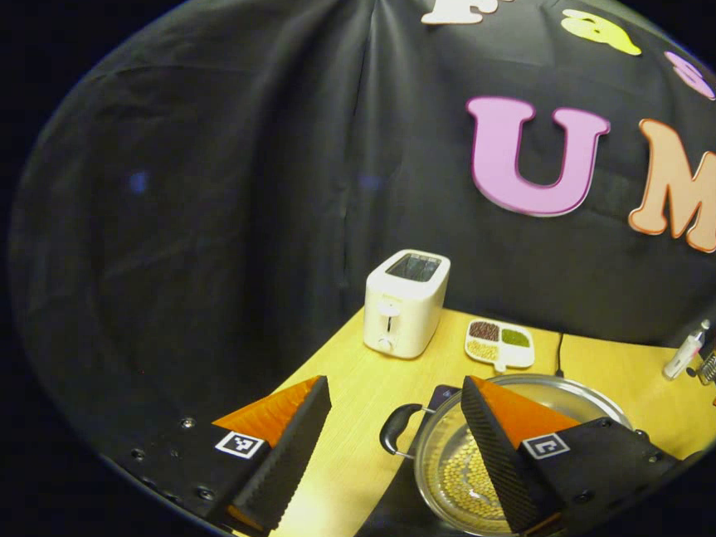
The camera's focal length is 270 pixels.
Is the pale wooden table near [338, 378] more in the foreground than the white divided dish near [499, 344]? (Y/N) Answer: Y
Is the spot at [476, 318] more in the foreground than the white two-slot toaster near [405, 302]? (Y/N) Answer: N
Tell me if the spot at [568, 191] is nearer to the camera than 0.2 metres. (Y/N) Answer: N
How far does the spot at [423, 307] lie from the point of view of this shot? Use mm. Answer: It's roughly 411 millimetres from the lens.
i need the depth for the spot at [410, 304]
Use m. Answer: Roughly 0.409 metres from the viewpoint.
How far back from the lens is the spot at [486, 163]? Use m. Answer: I'd say 0.474 metres.
